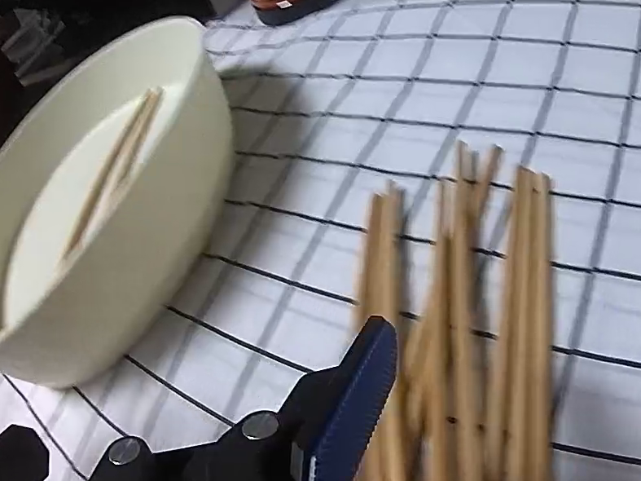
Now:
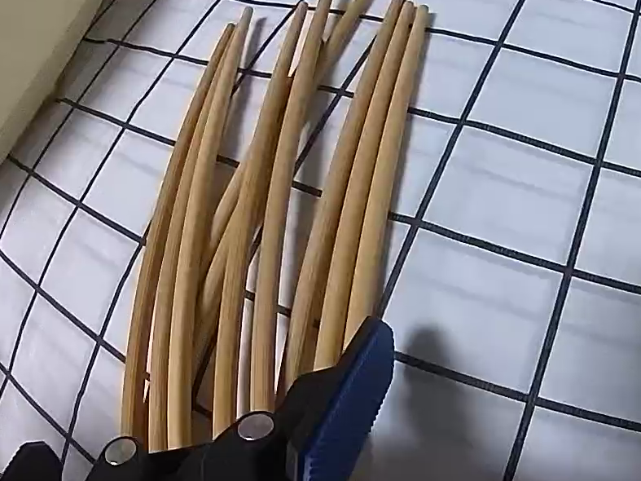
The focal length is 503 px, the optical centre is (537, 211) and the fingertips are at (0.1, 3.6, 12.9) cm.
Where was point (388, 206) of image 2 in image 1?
[549, 341]
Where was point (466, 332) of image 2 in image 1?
[619, 426]
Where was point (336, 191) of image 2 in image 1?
[508, 332]
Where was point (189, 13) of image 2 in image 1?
[328, 182]
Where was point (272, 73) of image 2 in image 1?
[430, 238]
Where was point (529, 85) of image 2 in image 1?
[637, 233]
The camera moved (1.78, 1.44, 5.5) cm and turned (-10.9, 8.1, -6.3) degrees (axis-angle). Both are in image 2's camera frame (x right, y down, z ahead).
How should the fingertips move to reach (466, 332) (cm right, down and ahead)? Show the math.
Match in image 1: (619, 426)
Lens distortion: too large to triangulate
Depth ≈ 13.3 cm
Right of the camera = (x - centre x) * depth / focal length = (466 - 537) * 13.3 / 503 = -1.9 cm
Down from the camera = (y - centre y) * depth / focal length = (332 - 211) * 13.3 / 503 = 3.2 cm
From the fingertips = (right, down, depth) - fingertips = (-1.9, 3.2, 13.3) - (0.1, 3.6, 12.9) = (-2.0, -0.4, 0.4) cm
Would the fingertips close on that exact spot? maybe
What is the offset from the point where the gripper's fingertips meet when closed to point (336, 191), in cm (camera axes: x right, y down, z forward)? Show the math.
Match in image 1: (508, 332)
Lens distortion: too large to triangulate
Depth ≈ 14.4 cm
Right of the camera ≈ -6.1 cm
Down from the camera ≈ -0.6 cm
From the fingertips = (right, down, depth) - fingertips = (-6.1, -0.6, 14.4) - (0.1, 3.6, 12.9) = (-6.2, -4.2, 1.5) cm
Would the fingertips close on that exact spot? no
